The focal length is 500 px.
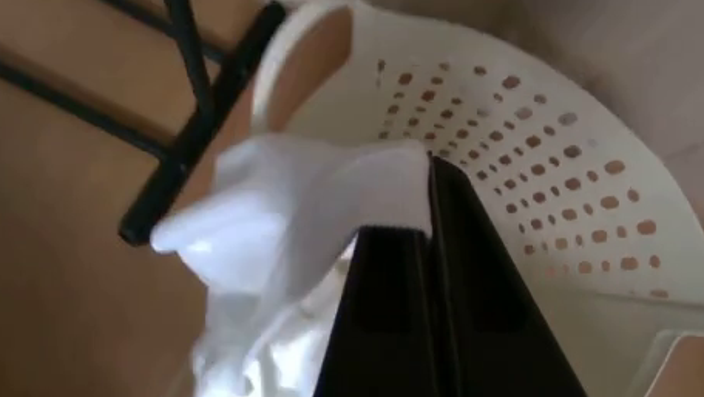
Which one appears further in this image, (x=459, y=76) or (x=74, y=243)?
(x=74, y=243)

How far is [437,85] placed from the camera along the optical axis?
513mm

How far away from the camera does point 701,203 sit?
79.9 centimetres

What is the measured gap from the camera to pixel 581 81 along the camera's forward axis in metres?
0.689

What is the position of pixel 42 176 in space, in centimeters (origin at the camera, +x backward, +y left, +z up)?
(-63.5, 38.1, 2.7)

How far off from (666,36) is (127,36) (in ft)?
2.245

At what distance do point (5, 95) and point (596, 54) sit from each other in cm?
75.9

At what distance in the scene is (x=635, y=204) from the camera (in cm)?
46.7

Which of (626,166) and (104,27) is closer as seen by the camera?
(626,166)

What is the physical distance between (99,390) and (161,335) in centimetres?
8.6

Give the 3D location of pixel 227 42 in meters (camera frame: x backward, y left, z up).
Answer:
(-0.722, 0.176, 0.223)

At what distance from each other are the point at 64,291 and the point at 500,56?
55.7 cm

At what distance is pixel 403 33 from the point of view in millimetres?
431

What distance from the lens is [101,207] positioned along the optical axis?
0.637 m

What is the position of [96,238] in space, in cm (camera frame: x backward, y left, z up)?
(-62.8, 31.2, -4.9)

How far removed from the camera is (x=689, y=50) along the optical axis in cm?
54.7

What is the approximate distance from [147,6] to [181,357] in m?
0.479

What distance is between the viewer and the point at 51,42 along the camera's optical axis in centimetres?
67.7

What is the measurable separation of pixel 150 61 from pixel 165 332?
0.361 meters

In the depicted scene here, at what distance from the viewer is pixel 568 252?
1.859 ft

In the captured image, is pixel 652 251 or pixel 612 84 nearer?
pixel 652 251
